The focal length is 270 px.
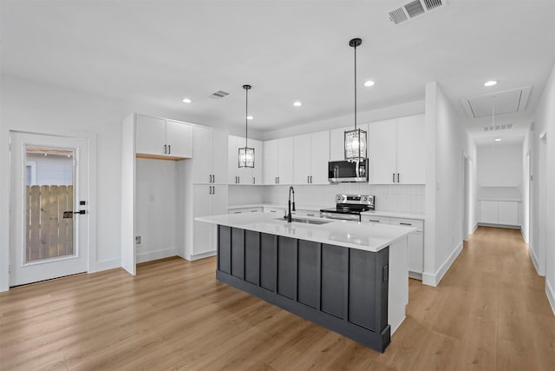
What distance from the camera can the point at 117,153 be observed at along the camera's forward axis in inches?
178

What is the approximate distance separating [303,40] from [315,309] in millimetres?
2655

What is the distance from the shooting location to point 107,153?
14.5ft

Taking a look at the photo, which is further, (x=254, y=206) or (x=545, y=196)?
(x=254, y=206)

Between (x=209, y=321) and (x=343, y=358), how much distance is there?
4.43 feet

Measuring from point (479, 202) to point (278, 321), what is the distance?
9125 millimetres

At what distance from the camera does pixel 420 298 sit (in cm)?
332

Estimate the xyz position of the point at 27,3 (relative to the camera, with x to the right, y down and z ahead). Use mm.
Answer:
(-1961, -1428, 2145)

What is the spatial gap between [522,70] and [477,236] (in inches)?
211

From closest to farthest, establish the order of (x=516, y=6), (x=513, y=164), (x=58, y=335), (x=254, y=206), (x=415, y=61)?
1. (x=516, y=6)
2. (x=58, y=335)
3. (x=415, y=61)
4. (x=254, y=206)
5. (x=513, y=164)

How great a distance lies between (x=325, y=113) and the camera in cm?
537

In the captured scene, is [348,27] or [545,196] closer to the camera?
[348,27]

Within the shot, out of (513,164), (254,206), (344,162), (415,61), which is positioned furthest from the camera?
(513,164)

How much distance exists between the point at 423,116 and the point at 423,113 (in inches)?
15.8

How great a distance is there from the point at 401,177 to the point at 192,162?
359 centimetres

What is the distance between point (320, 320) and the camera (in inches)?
106

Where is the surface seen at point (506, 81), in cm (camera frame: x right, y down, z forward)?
(299, -136, 357)

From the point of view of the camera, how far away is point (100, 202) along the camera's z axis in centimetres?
433

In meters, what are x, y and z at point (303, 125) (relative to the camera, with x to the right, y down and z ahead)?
(0.59, -1.39, 6.35)

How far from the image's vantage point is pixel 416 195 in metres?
4.64

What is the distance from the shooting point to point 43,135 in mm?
3848

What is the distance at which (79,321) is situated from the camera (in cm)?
275

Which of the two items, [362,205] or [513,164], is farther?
[513,164]
